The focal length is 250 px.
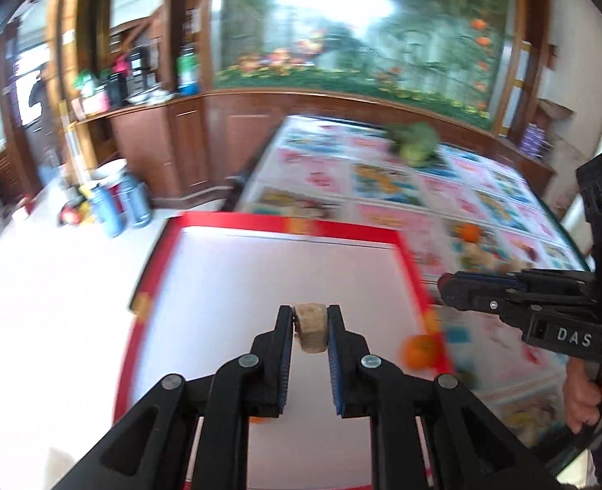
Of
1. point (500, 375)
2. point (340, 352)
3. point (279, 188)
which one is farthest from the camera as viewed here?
point (279, 188)

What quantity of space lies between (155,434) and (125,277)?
55.93 inches

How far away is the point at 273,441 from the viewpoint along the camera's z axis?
139 mm

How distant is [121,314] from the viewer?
3.179 feet

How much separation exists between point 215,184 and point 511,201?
61.85 inches

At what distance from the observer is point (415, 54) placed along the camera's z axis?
3.231ft

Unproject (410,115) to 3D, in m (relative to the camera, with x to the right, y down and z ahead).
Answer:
(0.591, -0.709, 1.151)

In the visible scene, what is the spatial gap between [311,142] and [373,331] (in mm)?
437

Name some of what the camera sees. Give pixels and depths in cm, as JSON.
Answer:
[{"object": "red-rimmed tray", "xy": [286, 226], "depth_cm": 28.1}]

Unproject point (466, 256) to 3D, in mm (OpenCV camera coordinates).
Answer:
(238, 16, 306)

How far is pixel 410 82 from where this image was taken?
1101 mm

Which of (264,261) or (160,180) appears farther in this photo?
(160,180)

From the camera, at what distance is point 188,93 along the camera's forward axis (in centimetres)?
110.1

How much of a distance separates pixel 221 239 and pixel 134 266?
1229 mm

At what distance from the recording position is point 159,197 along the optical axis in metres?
1.446

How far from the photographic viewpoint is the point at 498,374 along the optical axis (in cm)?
17.9

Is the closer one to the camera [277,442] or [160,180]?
[277,442]

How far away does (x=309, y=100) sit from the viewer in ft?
3.795
